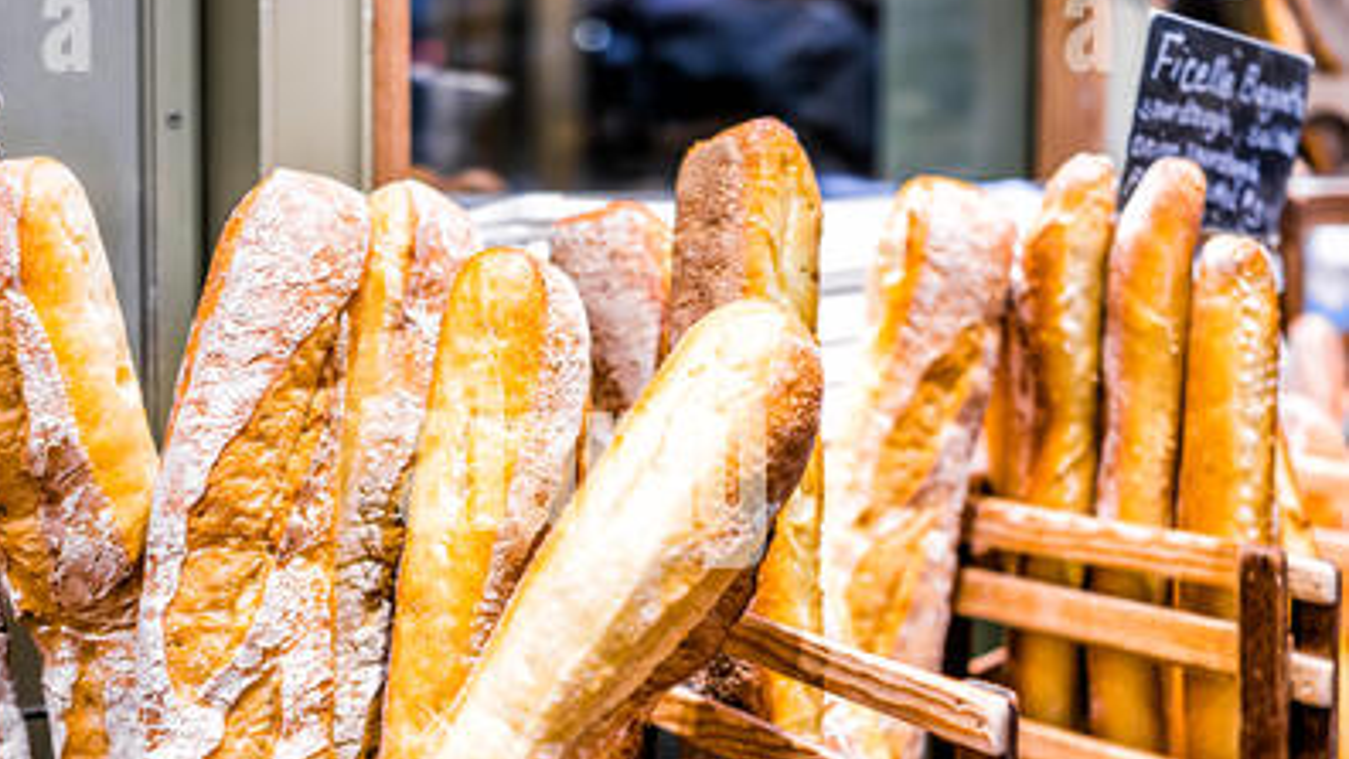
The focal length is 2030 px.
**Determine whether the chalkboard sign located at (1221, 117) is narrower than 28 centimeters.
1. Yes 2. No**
1

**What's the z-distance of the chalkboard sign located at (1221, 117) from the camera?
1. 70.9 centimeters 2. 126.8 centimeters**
2

